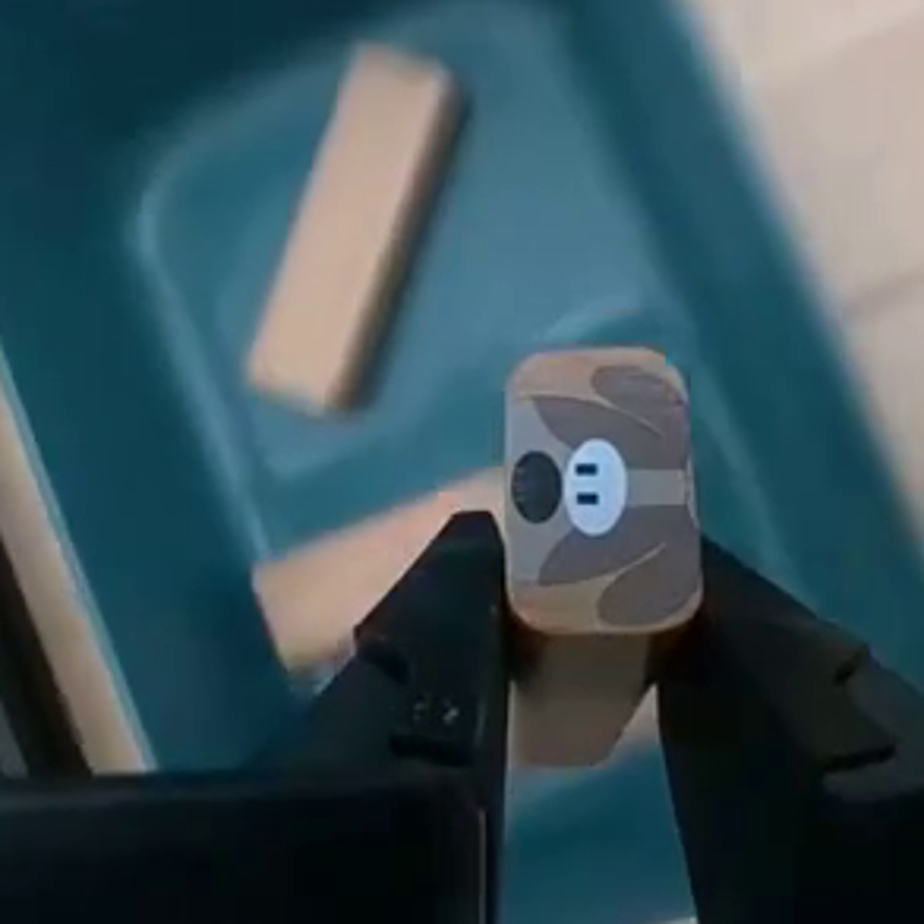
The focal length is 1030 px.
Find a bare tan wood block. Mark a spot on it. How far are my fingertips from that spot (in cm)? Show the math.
Where the fingertips would meet: at (592, 592), depth ≈ 11.0 cm
Bare tan wood block: at (380, 162), depth ≈ 22.5 cm
Forward = object depth − fingertip depth = 22.5 − 11.0 = 11.5 cm
Right of the fingertips ≈ -3.6 cm
Down from the fingertips ≈ -7.4 cm
Distance = √(forward² + right² + down²) = √(11.5² + (-3.6)² + (-7.4)²) = 14.1 cm
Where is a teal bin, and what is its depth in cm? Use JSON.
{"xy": [70, 93], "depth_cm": 21.9}
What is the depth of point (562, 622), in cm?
8.0
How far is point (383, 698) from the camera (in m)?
0.070
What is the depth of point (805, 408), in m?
0.187
